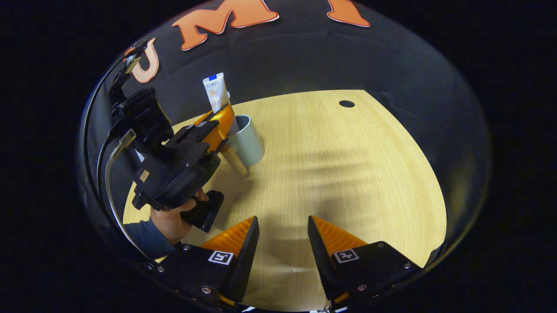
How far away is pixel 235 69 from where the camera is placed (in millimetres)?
381

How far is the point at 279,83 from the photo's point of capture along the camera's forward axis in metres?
0.448

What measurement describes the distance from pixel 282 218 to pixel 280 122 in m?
0.301

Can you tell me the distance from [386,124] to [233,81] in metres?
0.551

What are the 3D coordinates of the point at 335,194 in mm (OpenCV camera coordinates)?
(106, 48, 236)

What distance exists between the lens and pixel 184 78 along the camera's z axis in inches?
14.73

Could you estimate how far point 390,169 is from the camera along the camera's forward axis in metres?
0.231

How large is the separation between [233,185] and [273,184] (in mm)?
90

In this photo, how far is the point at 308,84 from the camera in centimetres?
44.9

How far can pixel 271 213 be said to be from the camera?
237 millimetres

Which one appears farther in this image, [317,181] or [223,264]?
[317,181]

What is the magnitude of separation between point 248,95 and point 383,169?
1.791ft

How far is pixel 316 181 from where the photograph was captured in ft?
0.848

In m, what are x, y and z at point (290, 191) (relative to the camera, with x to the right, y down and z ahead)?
(0.026, 0.043, 0.258)

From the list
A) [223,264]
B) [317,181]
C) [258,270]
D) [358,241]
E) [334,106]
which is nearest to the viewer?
[223,264]

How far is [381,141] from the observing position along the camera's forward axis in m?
0.278

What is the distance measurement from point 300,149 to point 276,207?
15.8cm

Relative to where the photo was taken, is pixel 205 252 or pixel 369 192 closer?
pixel 205 252

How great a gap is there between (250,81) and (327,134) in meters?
0.371

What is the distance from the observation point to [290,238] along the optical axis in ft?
0.675

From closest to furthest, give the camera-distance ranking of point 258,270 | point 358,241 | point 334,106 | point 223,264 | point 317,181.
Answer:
point 223,264 → point 358,241 → point 258,270 → point 317,181 → point 334,106

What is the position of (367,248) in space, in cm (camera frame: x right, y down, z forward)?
(6.3, 6.2, 7.0)
